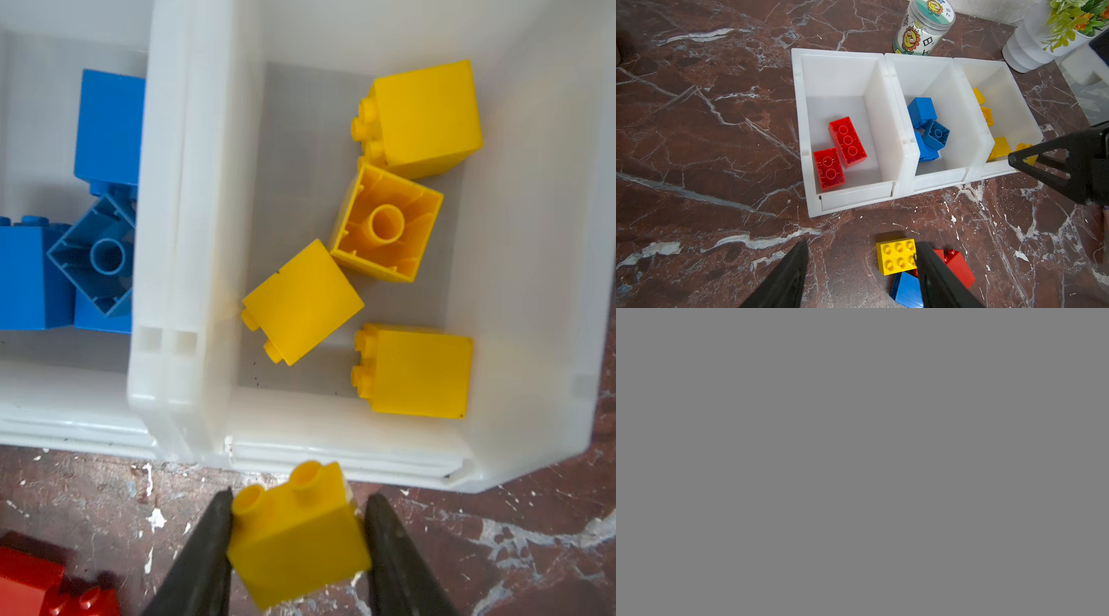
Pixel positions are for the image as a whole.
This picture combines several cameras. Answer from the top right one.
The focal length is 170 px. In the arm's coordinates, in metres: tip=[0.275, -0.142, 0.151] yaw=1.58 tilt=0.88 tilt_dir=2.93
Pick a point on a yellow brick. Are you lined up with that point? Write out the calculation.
Yellow brick: at (896, 256)
Where the gripper would land if lowered straight down: (831, 238)
Offset right in the picture ≈ 0.080 m
Offset up in the picture ≈ -0.019 m
Picture right, in the arm's axes = (cos(yaw), sin(yaw)) = (cos(1.58), sin(1.58)) = (-0.009, 1.000)
Picture up, in the arm's axes = (-sin(yaw), cos(yaw)) = (-1.000, -0.009)
Move = offset right · picture right + offset up · picture up = 0.080 · (-0.009, 1.000) + (-0.019) · (-1.000, -0.009) = (0.018, 0.080) m
Target = tip + move = (0.275, -0.142) + (0.018, 0.080) = (0.293, -0.062) m
Length of the move = √(0.018² + 0.080²) = 0.082 m
Lined up (within 0.02 m)? 0.082 ≥ 0.02, so no
